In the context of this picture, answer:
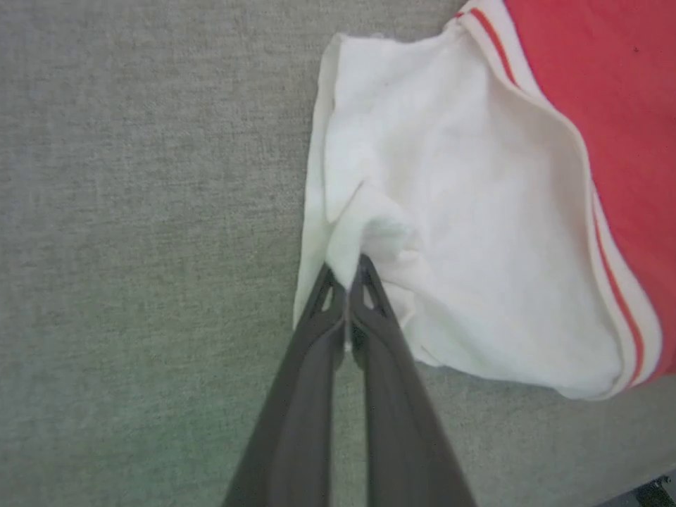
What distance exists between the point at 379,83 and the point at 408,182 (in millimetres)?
35

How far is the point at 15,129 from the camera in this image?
9.6cm

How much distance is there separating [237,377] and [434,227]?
79 millimetres

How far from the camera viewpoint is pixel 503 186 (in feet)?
0.398

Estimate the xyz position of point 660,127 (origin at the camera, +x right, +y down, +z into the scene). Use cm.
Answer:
(14.0, -5.5, 14.3)

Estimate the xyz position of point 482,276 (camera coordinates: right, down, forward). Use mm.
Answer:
(49, 8, 117)

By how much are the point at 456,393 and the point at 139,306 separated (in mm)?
109

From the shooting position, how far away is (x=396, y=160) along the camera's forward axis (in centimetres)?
11.2

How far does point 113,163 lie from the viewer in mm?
101

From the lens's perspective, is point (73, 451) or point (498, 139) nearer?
point (73, 451)

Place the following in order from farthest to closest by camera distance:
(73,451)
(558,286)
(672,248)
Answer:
(672,248), (558,286), (73,451)

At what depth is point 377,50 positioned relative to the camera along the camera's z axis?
113 millimetres

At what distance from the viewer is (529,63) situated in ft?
0.409

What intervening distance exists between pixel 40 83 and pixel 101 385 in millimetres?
93

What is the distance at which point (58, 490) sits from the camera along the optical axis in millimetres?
96

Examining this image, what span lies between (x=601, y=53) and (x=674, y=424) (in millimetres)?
169

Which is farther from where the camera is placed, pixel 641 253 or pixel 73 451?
pixel 641 253

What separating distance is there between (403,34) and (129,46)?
0.303ft

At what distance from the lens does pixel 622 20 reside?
14.1 centimetres

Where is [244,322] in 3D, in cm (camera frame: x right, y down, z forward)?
(-2.9, 2.1, 10.7)

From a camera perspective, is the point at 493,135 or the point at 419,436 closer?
the point at 419,436

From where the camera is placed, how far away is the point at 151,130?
0.103 m

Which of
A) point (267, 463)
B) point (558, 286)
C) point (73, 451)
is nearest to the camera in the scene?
point (267, 463)
